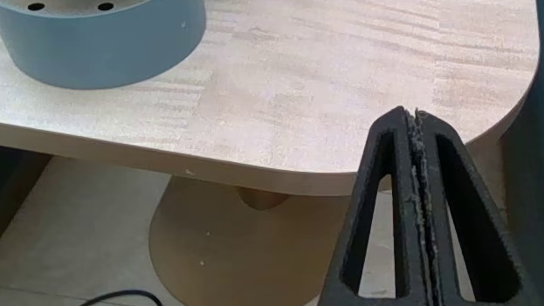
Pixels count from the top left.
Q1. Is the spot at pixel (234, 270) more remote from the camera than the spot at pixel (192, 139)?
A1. Yes.

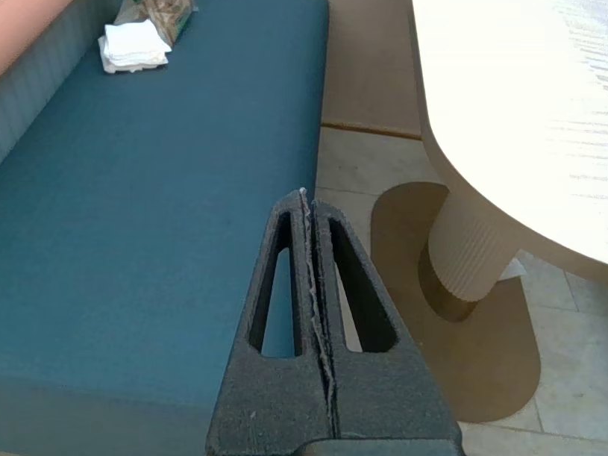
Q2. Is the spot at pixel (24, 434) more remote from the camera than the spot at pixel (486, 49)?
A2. Yes.

